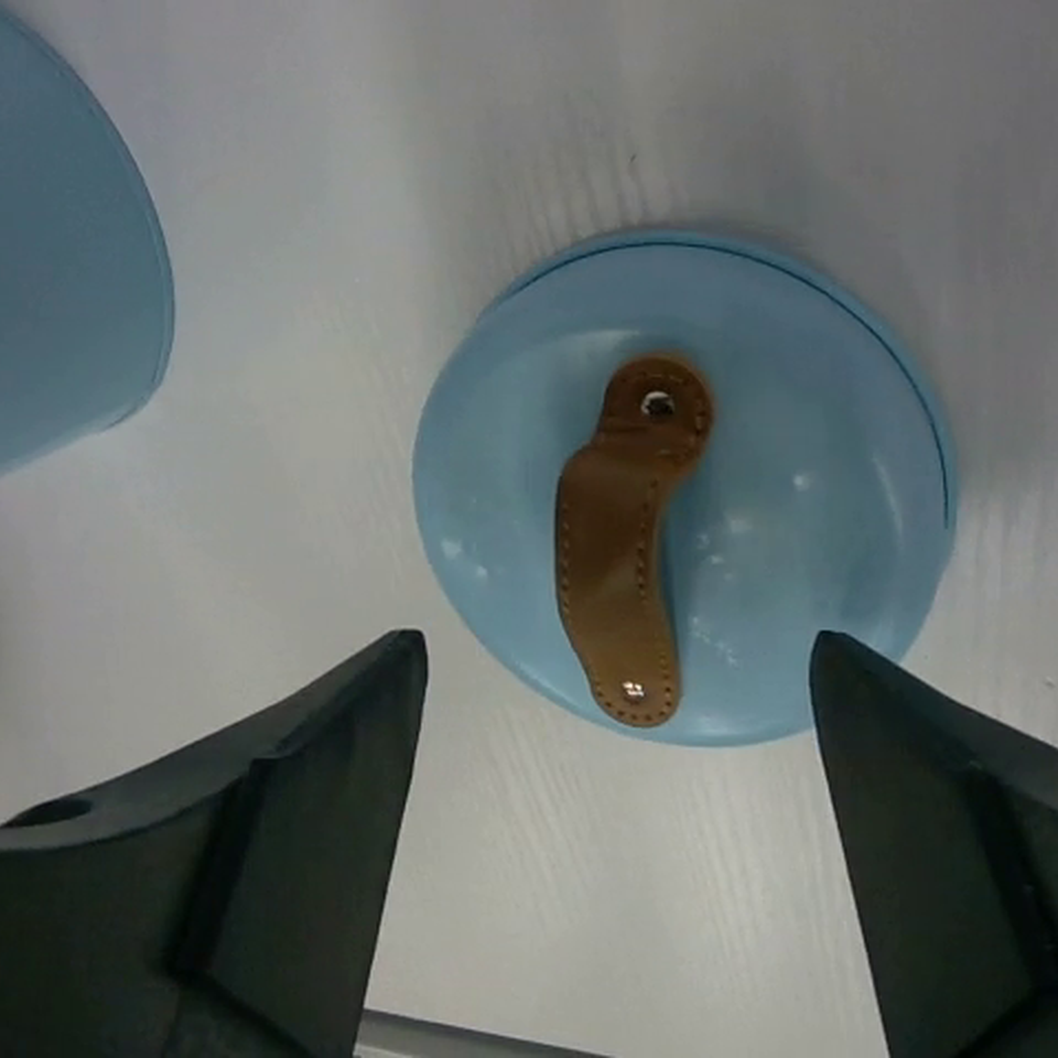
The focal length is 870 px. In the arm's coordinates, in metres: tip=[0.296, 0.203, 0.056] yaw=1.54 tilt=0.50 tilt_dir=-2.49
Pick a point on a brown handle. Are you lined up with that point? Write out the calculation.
Brown handle: pixel (620, 479)
Where the gripper would land: (635, 617)
Offset right in the picture ≈ -0.002 m
Offset up in the picture ≈ 0.027 m
Picture right, in the arm's axes = (cos(yaw), sin(yaw)) = (cos(1.54), sin(1.54)) = (0.031, 1.000)
Picture up, in the arm's axes = (-sin(yaw), cos(yaw)) = (-1.000, 0.031)
Move = offset right × picture right + offset up × picture up = -0.002 × (0.031, 1.000) + 0.027 × (-1.000, 0.031) = (-0.027, -0.001) m
Target = tip + move = (0.296, 0.203) + (-0.027, -0.001) = (0.269, 0.202) m
Distance to move = √((-0.027)² + (-0.001)²) = 0.027 m
Lined up (within 0.02 m)? 0.027 ≥ 0.02, so no
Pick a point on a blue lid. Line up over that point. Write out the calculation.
Blue lid: pixel (810, 523)
Where the gripper would land: (635, 617)
Offset right in the picture ≈ 0.028 m
Offset up in the picture ≈ 0.017 m
Picture right, in the arm's axes = (cos(yaw), sin(yaw)) = (cos(1.54), sin(1.54)) = (0.031, 1.000)
Picture up, in the arm's axes = (-sin(yaw), cos(yaw)) = (-1.000, 0.031)
Move = offset right × picture right + offset up × picture up = 0.028 × (0.031, 1.000) + 0.017 × (-1.000, 0.031) = (-0.016, 0.029) m
Target = tip + move = (0.296, 0.203) + (-0.016, 0.029) = (0.280, 0.232) m
Distance to move = √((-0.016)² + 0.029²) = 0.033 m
Lined up before the move (within 0.02 m)? 0.033 ≥ 0.02, so no
